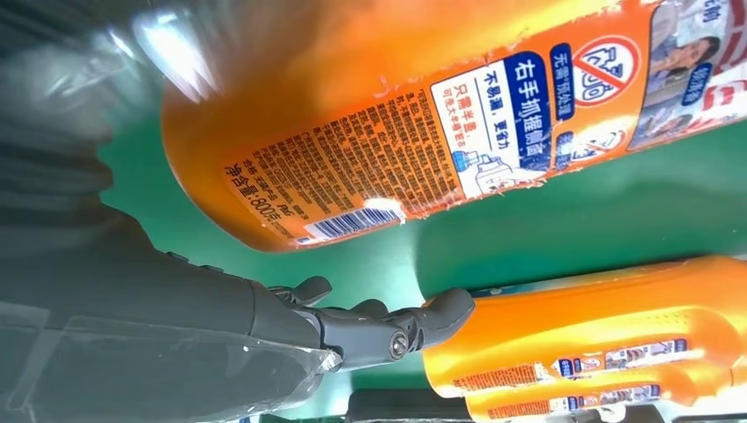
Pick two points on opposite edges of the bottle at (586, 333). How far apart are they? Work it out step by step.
True span ≈ 7.3 cm
Edges: (581, 276), (591, 374)
Apparent span = √((591 − 581)² + (374 − 276)²) = 99 px
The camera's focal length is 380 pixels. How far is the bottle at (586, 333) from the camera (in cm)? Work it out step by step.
Distance = focal length × true span ÷ apparent span = 380 × 7.3 ÷ 99 = 28.0 cm
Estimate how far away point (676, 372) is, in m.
0.342
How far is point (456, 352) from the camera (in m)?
0.300
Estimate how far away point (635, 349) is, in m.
0.265
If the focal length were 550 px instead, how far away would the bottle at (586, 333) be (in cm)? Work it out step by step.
Distance = focal length × true span ÷ apparent span = 550 × 7.3 ÷ 99 = 40.6 cm
